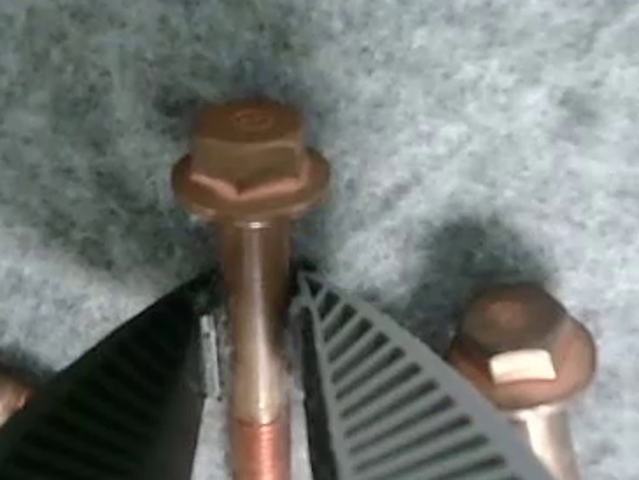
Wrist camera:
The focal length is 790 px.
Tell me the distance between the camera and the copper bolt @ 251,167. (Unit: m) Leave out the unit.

0.088

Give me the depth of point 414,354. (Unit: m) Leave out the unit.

0.098

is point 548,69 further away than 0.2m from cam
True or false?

false

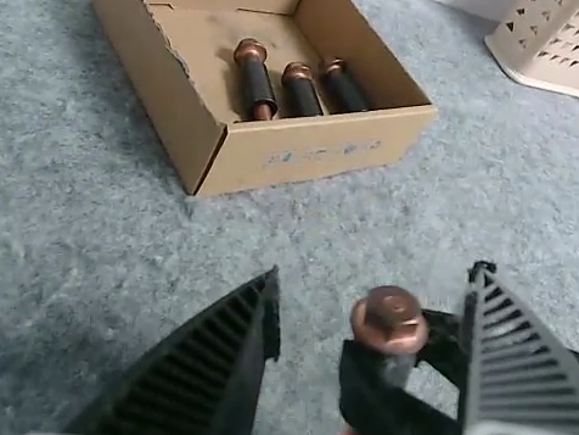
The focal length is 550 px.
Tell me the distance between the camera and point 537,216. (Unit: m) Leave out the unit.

0.402

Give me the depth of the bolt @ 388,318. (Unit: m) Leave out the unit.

0.143

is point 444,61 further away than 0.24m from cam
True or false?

true

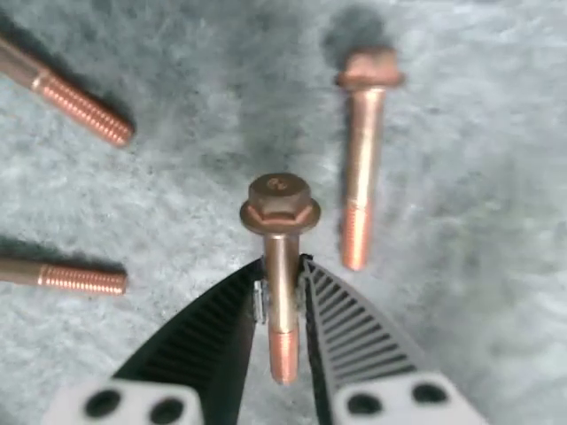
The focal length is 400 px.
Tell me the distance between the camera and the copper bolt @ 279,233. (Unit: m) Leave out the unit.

0.101

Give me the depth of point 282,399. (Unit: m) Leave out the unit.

0.175

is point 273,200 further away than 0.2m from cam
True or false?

false

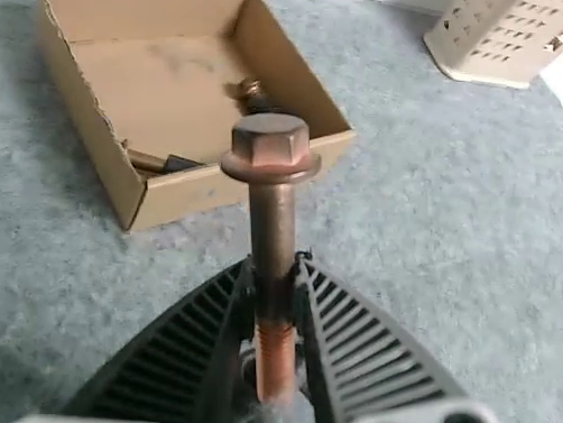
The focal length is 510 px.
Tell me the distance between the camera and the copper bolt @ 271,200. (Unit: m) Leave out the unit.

0.115

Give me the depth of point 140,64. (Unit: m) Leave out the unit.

0.361

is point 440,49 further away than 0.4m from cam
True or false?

true

